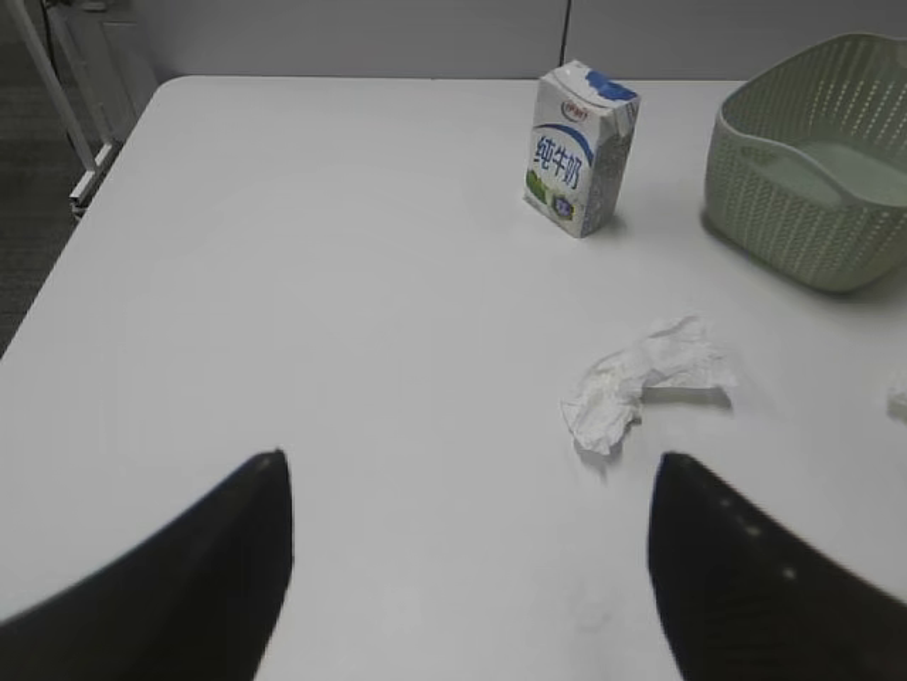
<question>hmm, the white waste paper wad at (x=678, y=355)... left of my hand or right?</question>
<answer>right</answer>
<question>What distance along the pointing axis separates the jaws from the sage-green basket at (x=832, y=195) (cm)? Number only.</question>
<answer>33.4</answer>
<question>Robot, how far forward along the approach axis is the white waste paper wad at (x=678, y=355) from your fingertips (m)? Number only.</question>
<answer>0.296</answer>
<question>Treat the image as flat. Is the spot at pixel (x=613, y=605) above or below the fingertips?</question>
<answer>below</answer>
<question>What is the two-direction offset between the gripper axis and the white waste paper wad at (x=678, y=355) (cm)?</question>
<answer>right by 13.2; down by 9.9</answer>
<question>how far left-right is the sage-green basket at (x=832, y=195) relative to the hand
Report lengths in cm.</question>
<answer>right by 22.8</answer>
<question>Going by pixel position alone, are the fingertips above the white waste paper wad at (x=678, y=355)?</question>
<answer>no</answer>
